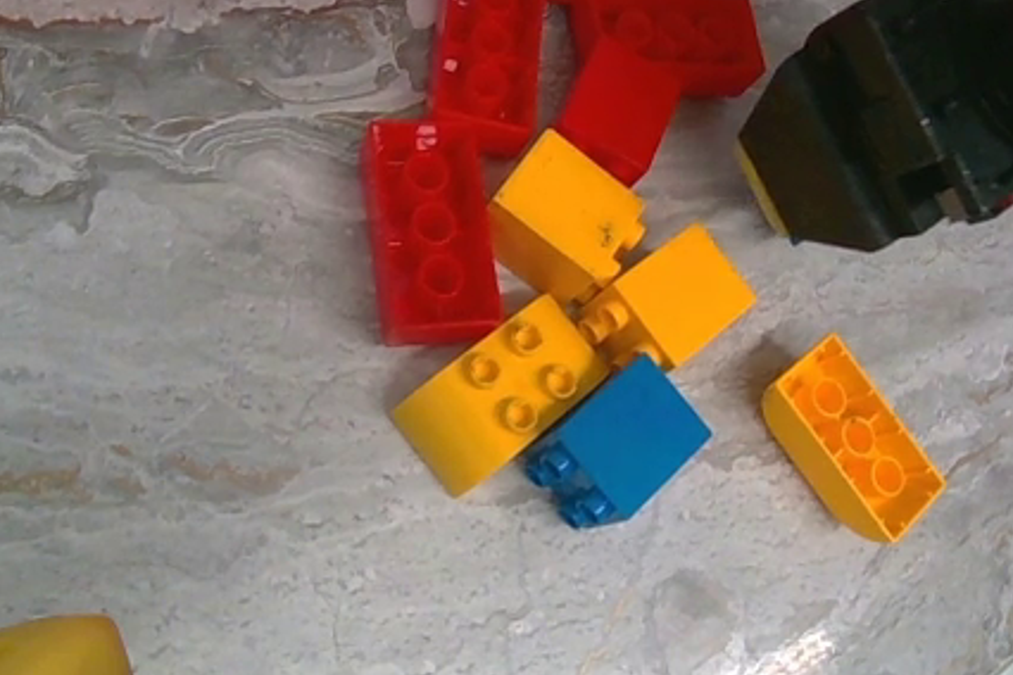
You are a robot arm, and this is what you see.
After turning this image 90 degrees to the left, is the yellow lego at (833,421) in the top or bottom half?
=> top
Relative to the yellow lego at (833,421), is the camera's pointing error a leftward one?
=> yes
